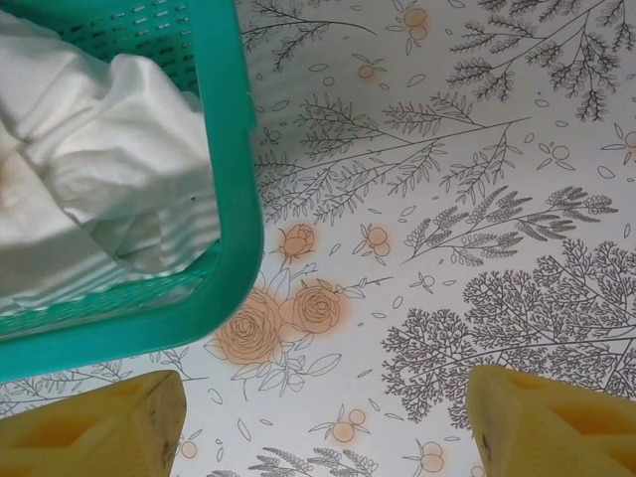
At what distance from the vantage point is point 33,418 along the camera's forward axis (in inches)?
2.70

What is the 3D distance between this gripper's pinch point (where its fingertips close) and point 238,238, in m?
0.052

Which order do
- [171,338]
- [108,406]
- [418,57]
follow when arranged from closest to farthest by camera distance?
[108,406] → [171,338] → [418,57]

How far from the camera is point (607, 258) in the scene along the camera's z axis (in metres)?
0.196

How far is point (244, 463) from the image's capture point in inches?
8.41

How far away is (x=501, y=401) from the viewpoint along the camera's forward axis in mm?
77

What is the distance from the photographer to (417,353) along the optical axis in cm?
20.6

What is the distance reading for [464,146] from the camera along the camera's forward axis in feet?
0.702

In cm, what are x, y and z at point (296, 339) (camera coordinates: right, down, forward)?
(-1.4, 5.6, 21.7)

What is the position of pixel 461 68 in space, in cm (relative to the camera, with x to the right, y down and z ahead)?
(8.0, -9.7, 21.9)

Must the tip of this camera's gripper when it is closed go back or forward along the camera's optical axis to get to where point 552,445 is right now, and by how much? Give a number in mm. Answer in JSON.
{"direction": "back", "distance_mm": 31}

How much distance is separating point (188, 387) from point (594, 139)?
26.3 centimetres

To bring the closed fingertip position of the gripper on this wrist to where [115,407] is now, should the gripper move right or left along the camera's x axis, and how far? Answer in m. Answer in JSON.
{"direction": "left", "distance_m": 0.039}

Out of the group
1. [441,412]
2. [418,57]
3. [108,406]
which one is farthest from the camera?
[418,57]

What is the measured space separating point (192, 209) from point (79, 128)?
7.7 cm

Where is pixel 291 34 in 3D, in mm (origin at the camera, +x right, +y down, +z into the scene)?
(-18, -126, 237)

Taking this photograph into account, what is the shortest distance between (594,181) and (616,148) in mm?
21

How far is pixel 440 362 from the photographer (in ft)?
0.668

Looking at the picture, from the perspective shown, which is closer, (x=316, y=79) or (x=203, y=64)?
(x=203, y=64)

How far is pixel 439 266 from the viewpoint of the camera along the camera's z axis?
209mm

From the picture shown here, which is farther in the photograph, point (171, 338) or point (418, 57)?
point (418, 57)

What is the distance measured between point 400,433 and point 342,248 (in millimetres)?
103

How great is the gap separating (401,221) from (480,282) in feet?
0.173

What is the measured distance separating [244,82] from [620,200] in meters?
0.197

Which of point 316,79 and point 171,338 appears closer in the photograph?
point 171,338

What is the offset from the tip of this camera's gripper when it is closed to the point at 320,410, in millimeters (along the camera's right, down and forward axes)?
(-1, 58, 117)

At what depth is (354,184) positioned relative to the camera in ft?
0.726
